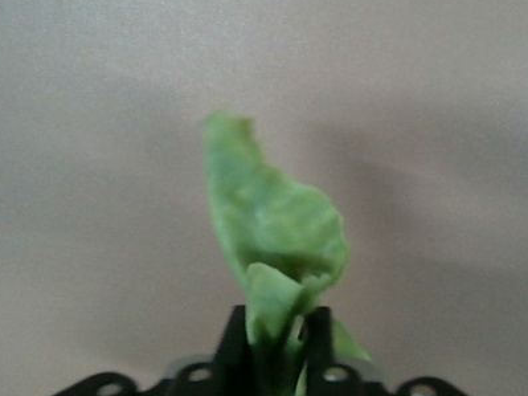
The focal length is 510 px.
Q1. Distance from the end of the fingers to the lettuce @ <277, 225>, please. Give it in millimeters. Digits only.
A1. 41

